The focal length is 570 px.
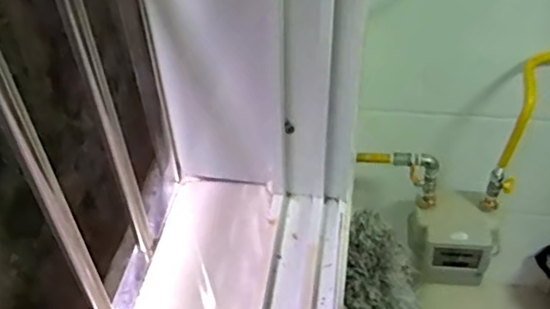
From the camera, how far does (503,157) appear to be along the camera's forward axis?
1.198 metres

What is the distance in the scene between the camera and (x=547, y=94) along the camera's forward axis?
47.19 inches

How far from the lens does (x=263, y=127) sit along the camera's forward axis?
60.6cm

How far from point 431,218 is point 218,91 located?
2.642 ft

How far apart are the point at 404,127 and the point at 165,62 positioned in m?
0.811

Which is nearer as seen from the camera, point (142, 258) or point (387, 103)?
point (142, 258)

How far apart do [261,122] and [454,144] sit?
2.583 feet

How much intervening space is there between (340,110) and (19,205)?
3.152 ft

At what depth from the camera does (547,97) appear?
1.210 m

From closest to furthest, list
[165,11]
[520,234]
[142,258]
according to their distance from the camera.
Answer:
1. [165,11]
2. [142,258]
3. [520,234]

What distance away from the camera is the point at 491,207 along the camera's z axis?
4.123ft

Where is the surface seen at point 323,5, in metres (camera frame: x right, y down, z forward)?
(0.040, -0.126, 0.491)

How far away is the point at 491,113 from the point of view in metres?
1.234

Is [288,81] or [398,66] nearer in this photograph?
[288,81]

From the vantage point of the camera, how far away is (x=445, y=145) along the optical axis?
50.48 inches

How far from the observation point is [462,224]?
1.255 meters

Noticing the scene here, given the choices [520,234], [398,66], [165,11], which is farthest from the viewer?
[520,234]

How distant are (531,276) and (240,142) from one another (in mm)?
1166

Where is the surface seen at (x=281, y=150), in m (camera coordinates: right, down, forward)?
(0.006, -0.004, 0.608)

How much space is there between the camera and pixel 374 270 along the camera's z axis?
0.923m

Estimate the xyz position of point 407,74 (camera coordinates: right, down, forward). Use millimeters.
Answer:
(274, -167, 1228)

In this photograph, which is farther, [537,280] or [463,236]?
[537,280]

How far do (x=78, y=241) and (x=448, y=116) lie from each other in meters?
0.989
